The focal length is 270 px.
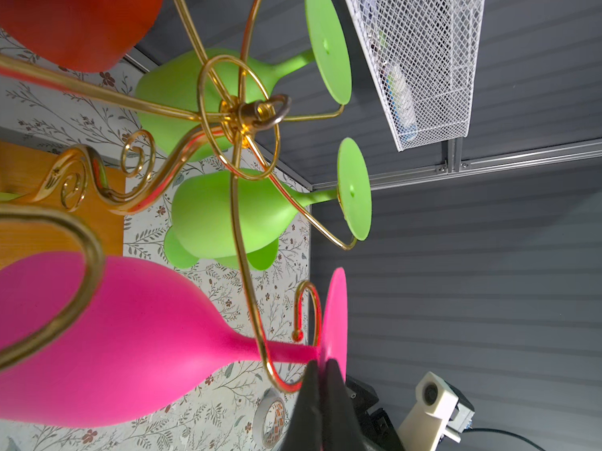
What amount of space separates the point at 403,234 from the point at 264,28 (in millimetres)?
632

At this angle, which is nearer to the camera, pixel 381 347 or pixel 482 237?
pixel 482 237

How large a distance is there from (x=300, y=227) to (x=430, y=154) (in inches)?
16.68

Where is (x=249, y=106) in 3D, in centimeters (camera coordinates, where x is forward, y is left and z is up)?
(12.9, 2.4, 5.3)

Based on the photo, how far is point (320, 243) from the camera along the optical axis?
95.5 cm

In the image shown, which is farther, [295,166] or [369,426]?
[295,166]

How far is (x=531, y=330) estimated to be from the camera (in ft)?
2.01

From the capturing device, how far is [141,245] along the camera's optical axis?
41.7 cm

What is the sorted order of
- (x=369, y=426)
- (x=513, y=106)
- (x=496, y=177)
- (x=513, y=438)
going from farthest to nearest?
1. (x=496, y=177)
2. (x=513, y=438)
3. (x=513, y=106)
4. (x=369, y=426)

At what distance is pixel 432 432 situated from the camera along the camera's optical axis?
26.4 cm

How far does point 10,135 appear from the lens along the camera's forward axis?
1.010 ft

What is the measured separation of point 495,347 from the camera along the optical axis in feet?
2.11

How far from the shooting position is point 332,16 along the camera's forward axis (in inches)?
7.90

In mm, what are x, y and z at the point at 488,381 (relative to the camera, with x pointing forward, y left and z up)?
(637, -469, -363)

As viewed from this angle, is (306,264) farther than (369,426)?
Yes

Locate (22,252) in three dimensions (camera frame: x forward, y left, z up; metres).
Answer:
(0.295, 0.280, -0.025)

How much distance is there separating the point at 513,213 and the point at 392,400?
1.912 feet

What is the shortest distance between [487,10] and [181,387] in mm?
508

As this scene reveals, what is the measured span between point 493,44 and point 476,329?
0.61 m

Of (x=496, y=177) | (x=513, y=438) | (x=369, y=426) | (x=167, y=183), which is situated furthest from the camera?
(x=496, y=177)

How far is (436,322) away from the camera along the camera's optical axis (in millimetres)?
720

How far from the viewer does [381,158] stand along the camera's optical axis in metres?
0.77

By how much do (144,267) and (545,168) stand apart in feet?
2.99
